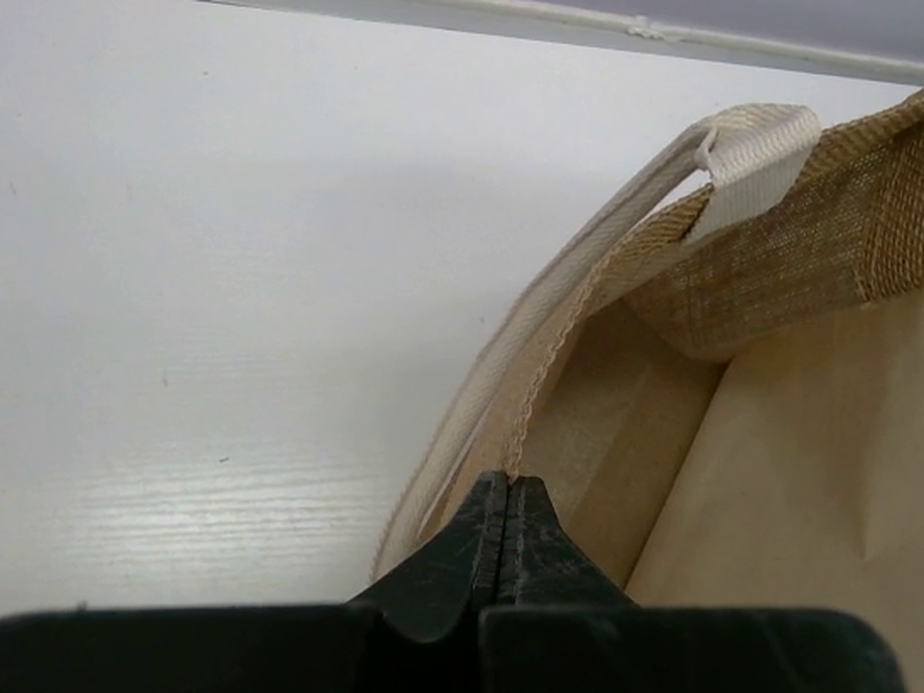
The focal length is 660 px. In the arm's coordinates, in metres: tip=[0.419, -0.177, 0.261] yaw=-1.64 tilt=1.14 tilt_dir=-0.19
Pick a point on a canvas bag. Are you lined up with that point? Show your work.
Canvas bag: at (803, 458)
Going straight down, the gripper lands at: (422, 542)
Gap right in the image ≈ 0.165 m
Gap up in the image ≈ 0.032 m
Image right, in the arm's axes = (cos(yaw), sin(yaw)) = (cos(-1.64), sin(-1.64)) = (-0.069, -0.998)
Image up, in the arm's axes = (-sin(yaw), cos(yaw)) = (0.998, -0.069)
Move = gap right × image right + gap up × image up = 0.165 × (-0.069, -0.998) + 0.032 × (0.998, -0.069) = (0.021, -0.167) m
Goal = tip + move = (0.419, -0.177) + (0.021, -0.167) = (0.440, -0.344) m
Length of the move = √(0.021² + (-0.167)²) = 0.168 m
Lined up (within 0.02 m)? 0.168 ≥ 0.02, so no
